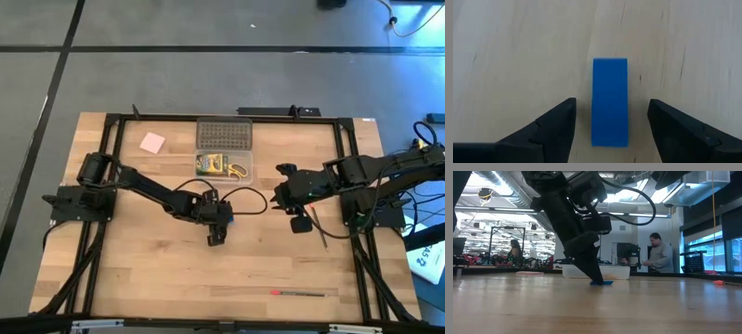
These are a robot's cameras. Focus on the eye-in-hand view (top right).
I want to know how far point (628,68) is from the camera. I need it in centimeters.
11.6 centimeters, roughly.
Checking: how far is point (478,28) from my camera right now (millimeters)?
Its depth is about 126 millimeters.
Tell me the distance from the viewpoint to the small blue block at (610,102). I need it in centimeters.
The camera is 10.5 centimeters from the small blue block at (610,102).
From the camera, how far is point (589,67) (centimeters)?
Approximately 11.7 centimeters.
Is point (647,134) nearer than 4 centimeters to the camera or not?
Nope.
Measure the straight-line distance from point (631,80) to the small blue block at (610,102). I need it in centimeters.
My estimate is 2.0 centimeters.
